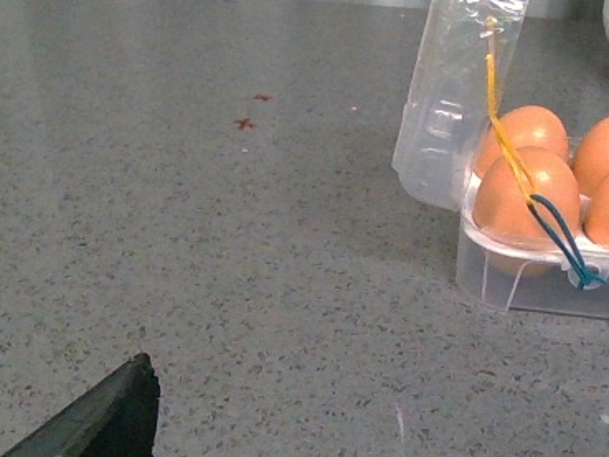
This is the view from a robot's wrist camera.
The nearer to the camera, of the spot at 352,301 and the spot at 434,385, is the spot at 434,385.
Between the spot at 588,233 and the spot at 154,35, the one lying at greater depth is the spot at 154,35.
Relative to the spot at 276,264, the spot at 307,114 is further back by 15.2 centimeters.
